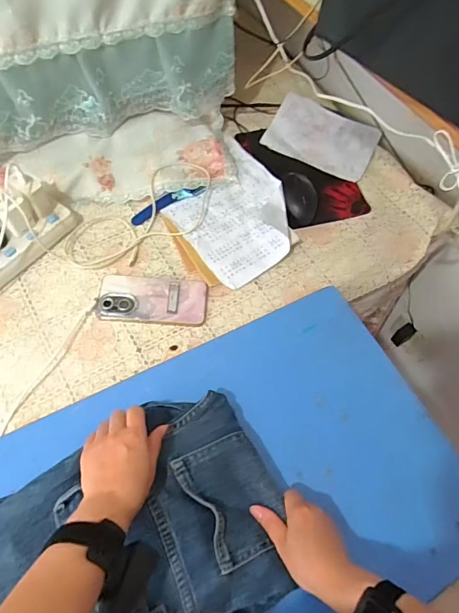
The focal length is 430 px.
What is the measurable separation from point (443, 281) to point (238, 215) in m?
0.470

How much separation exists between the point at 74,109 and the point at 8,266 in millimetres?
296

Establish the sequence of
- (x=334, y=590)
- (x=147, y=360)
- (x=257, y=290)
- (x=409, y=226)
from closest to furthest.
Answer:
(x=334, y=590)
(x=147, y=360)
(x=257, y=290)
(x=409, y=226)

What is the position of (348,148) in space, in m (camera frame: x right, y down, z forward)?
(0.237, -0.315, 0.851)

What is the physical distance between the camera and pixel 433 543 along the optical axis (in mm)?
517

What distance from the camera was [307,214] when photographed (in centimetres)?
74.9

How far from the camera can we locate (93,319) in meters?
0.640

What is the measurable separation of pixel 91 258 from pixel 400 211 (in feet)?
1.849

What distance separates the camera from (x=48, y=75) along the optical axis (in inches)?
25.94

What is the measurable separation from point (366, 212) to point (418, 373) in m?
0.498

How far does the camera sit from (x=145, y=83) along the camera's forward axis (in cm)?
73.1

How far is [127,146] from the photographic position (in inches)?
30.24

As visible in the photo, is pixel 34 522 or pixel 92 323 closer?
pixel 34 522

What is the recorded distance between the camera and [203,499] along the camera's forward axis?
1.539 feet

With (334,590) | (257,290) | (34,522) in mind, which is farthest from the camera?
(257,290)

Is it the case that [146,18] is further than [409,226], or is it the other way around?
[409,226]

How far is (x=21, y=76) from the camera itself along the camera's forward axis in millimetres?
641

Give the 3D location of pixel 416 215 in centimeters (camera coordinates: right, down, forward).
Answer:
(33.9, -16.5, 77.0)

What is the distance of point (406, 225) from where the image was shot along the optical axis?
2.541ft

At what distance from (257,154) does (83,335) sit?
474mm

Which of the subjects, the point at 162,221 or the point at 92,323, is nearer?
the point at 92,323

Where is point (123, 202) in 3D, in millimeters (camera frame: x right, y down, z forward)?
(-188, -184, 752)

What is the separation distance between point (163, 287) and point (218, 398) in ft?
0.711
